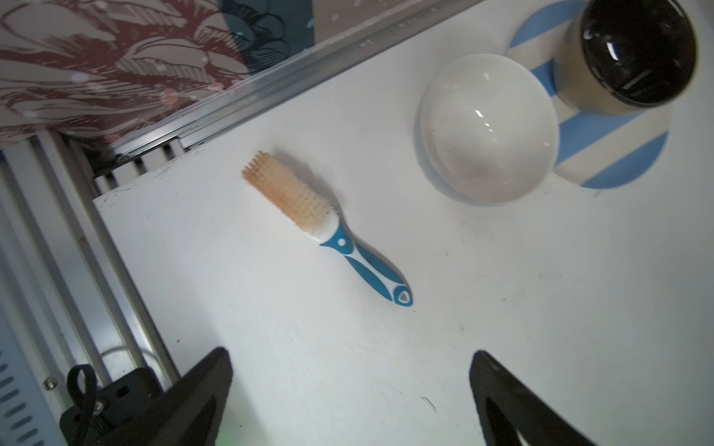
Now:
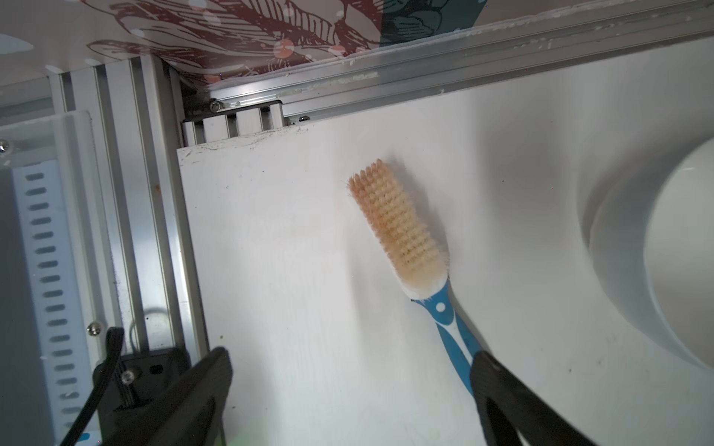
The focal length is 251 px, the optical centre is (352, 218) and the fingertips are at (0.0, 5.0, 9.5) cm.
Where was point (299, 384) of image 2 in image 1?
[257, 350]
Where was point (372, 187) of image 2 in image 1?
[260, 171]
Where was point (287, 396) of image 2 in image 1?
[249, 364]
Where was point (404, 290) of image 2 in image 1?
[312, 239]
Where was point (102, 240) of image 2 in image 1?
[38, 302]
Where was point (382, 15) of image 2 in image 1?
[239, 53]
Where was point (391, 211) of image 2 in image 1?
[279, 183]
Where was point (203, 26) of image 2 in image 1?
[91, 95]
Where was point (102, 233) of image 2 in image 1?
[36, 296]
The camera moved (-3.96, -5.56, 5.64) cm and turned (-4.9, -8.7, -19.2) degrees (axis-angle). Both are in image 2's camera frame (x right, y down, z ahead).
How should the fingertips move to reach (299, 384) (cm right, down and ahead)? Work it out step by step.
Match in image 1: (257, 350)
Lens distortion: small
Corrected for the turn = (257, 350) rotated by (4.9, 8.7, 19.2) degrees = (269, 289)
Parallax in y = 289 - 384 = -95 px
Pixels from centre = 289 - 218 = 71 px
Depth = (focal length * move down - pixels from centre * move ahead) / parallax = (251 * (-5.56) - 71 * 5.64) / (-95) = (-1395.56 - 400.44) / (-95) = -1796 / (-95) = 18.9 cm
Right of the camera ~ -4.0 cm
Down from the camera ~ 11.7 cm
Offset = (right, down, depth) - fingertips = (-4.0, 11.7, 18.9) - (0.0, 5.0, 9.5) = (-4.0, 6.7, 9.4) cm
If I closed now, would that point be between the fingertips? no
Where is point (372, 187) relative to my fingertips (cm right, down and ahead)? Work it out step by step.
Match in image 1: (260, 171)
Lens distortion: small
Corrected for the turn = (260, 171) rotated by (4.9, 8.7, 19.2) degrees = (322, 130)
Parallax in y = 130 - 187 = -57 px
Pixels from centre = 130 - 218 = -88 px
Depth = (focal length * move down - pixels from centre * move ahead) / parallax = (251 * (-5.56) - (-88) * 5.64) / (-57) = (-1395.56 - (-496.32)) / (-57) = -899.24 / (-57) = 15.8 cm
Right of the camera ~ 1.3 cm
Down from the camera ~ -1.8 cm
Offset = (right, down, depth) - fingertips = (1.3, -1.8, 15.8) - (0.0, 5.0, 9.5) = (1.3, -6.8, 6.3) cm
If I closed now, would that point be between the fingertips? no
